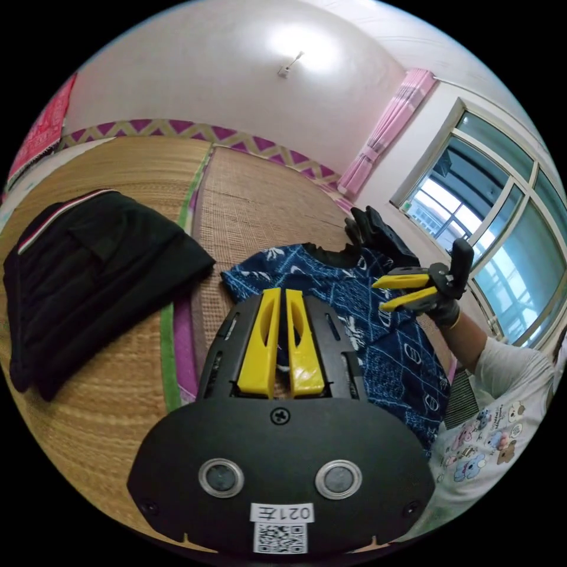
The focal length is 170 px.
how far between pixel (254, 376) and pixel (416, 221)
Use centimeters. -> Roughly 188.6 cm in a straight line.
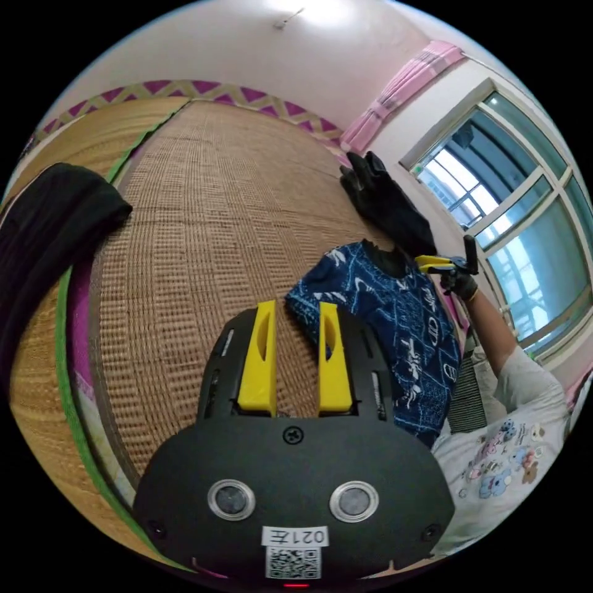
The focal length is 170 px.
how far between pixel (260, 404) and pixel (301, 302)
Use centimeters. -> Roughly 14.7 cm in a straight line.
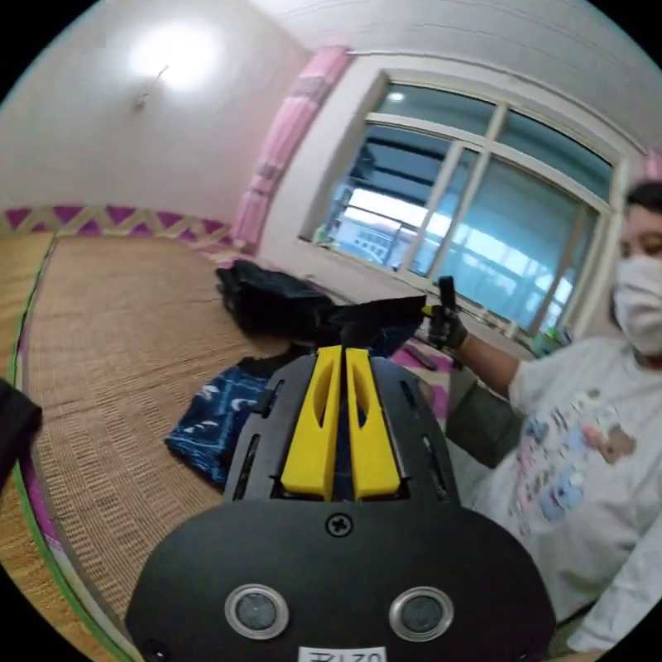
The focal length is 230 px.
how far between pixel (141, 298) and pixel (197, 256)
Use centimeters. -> Roughly 76.7 cm in a straight line.
